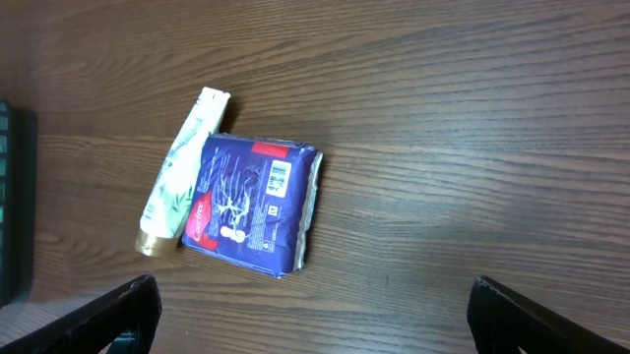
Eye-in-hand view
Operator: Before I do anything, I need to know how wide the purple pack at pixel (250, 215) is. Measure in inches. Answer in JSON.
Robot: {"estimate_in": 4.9}
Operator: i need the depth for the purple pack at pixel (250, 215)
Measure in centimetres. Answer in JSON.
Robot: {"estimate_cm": 30.6}
